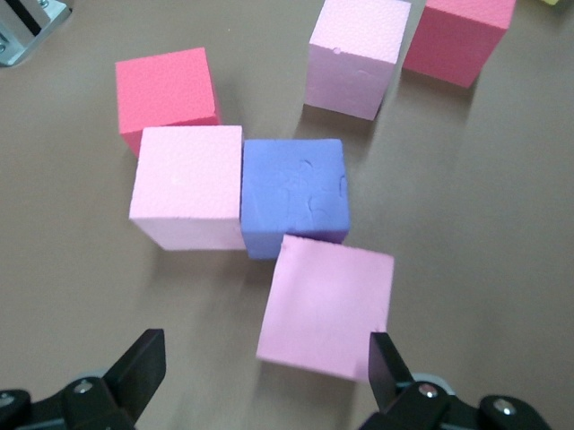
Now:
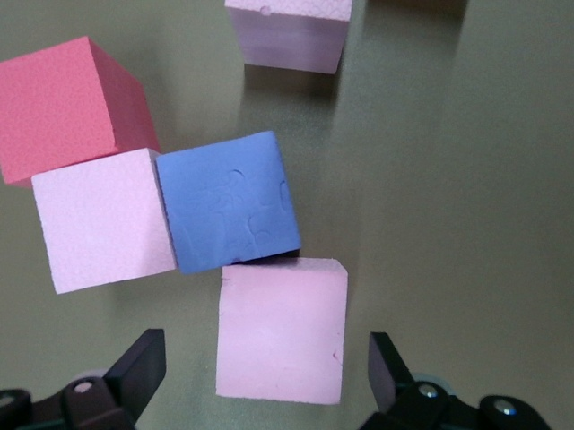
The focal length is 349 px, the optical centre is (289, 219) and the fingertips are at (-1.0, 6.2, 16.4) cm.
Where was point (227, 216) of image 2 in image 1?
[292, 193]
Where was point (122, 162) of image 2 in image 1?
[218, 131]
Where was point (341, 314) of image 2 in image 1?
[386, 293]
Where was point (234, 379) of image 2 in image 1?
[277, 342]
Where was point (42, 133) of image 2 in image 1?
[158, 102]
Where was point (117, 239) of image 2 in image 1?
[196, 185]
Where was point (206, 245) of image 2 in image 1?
[269, 212]
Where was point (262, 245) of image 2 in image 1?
[317, 221]
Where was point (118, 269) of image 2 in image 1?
[190, 208]
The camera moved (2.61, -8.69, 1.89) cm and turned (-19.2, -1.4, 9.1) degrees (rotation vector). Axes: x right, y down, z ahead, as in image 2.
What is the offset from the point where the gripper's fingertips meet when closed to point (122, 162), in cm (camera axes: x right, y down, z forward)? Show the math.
In image 1: (218, 131)
Lens distortion: small
Corrected for the turn = (218, 131) rotated by (19.2, 1.4, -9.1) degrees = (192, 6)
Disparity in y = 6 - 162 = -156 px
Pixels from centre = 6 - 219 = -213 px
Depth = (focal length * move down - pixels from centre * move ahead) / disparity = (349 * (-8.69) - (-213) * 1.89) / (-156) = (-3032.81 - (-402.57)) / (-156) = -2630.24 / (-156) = 16.9 cm
Right of the camera = (x - centre x) * depth / focal length = (122 - 289) * 16.9 / 349 = -8.1 cm
Down from the camera = (y - centre y) * depth / focal length = (162 - 219) * 16.9 / 349 = -2.8 cm
From the fingertips = (right, down, depth) - fingertips = (-8.1, -2.8, 16.9) - (-1.0, 6.2, 16.4) = (-7.1, -9.0, 0.5) cm
Is that point where the fingertips would close? no
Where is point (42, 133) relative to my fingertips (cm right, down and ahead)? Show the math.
In image 1: (158, 102)
Lens distortion: small
Corrected for the turn = (158, 102) rotated by (19.2, 1.4, -9.1) degrees = (115, -20)
Disparity in y = -20 - 133 = -153 px
Pixels from centre = -20 - 219 = -239 px
Depth = (focal length * move down - pixels from centre * move ahead) / disparity = (349 * (-8.69) - (-239) * 1.89) / (-153) = (-3032.81 - (-451.71)) / (-153) = -2581.1 / (-153) = 16.9 cm
Right of the camera = (x - centre x) * depth / focal length = (42 - 289) * 16.9 / 349 = -12.0 cm
Down from the camera = (y - centre y) * depth / focal length = (133 - 219) * 16.9 / 349 = -4.2 cm
From the fingertips = (right, down, depth) - fingertips = (-12.0, -4.2, 16.9) - (-1.0, 6.2, 16.4) = (-11.0, -10.4, 0.5) cm
Is that point where the fingertips would close? no
